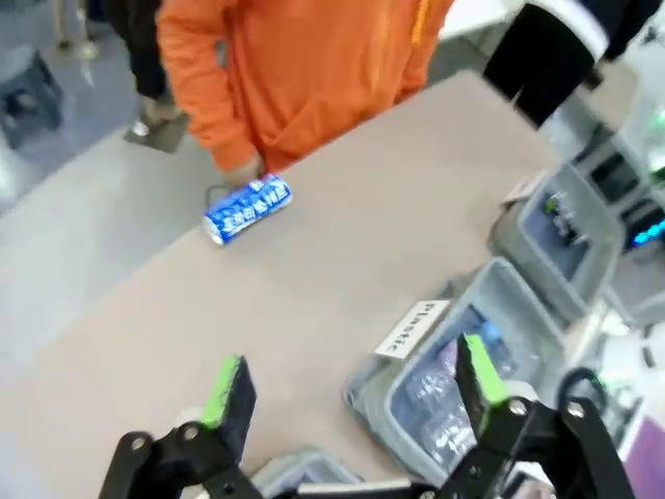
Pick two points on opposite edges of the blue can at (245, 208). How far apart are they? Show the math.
Real span ≈ 5.3 cm
Edges: (235, 191), (255, 222)
Apparent span = √((255 − 235)² + (222 − 191)²) = 37 px
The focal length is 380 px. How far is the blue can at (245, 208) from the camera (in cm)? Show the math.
Distance = focal length × real span / apparent span = 380 × 5.3 / 37 = 54.4 cm
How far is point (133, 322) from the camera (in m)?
0.456
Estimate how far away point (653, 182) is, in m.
1.265
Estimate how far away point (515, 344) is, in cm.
55.1
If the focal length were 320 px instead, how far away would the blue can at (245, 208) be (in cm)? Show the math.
Distance = focal length × real span / apparent span = 320 × 5.3 / 37 = 45.8 cm
